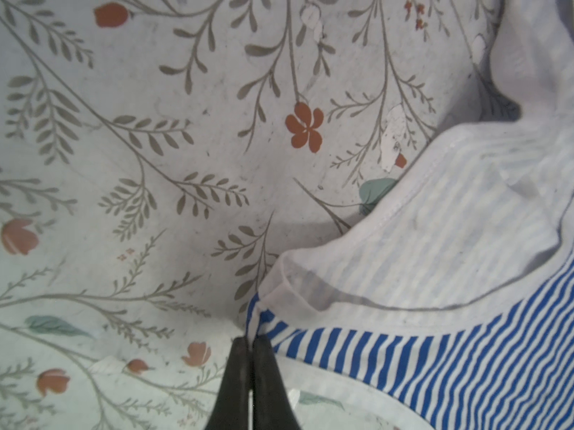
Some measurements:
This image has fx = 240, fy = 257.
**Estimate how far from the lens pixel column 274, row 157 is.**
101 millimetres.

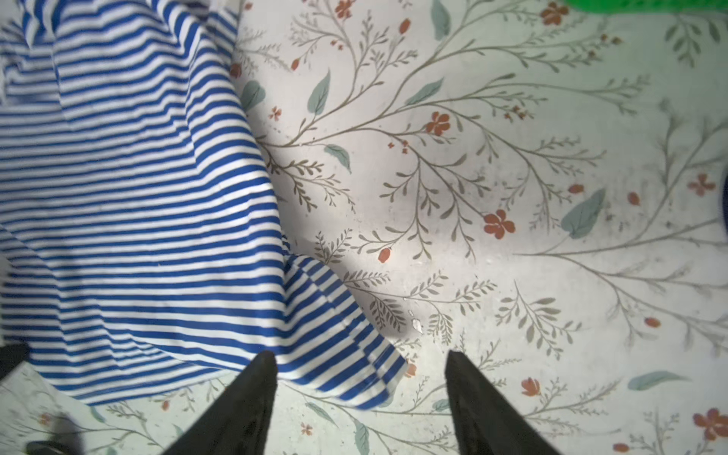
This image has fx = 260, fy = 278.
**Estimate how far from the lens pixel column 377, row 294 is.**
190 millimetres.

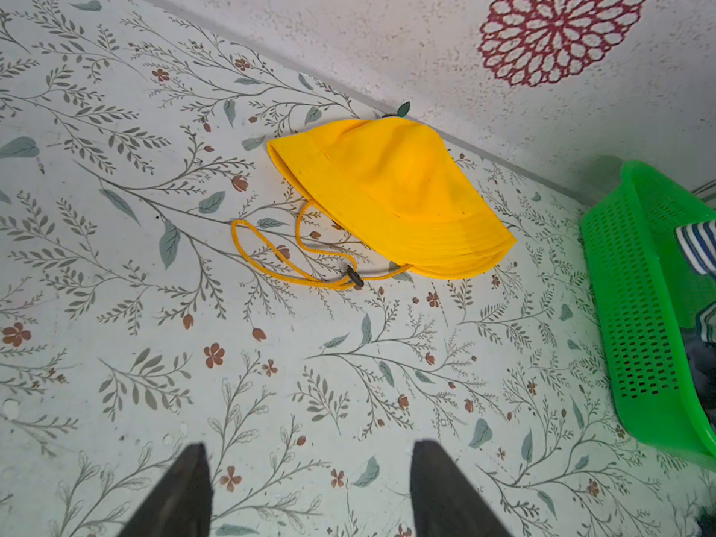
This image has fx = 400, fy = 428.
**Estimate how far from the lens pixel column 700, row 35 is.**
489 millimetres.

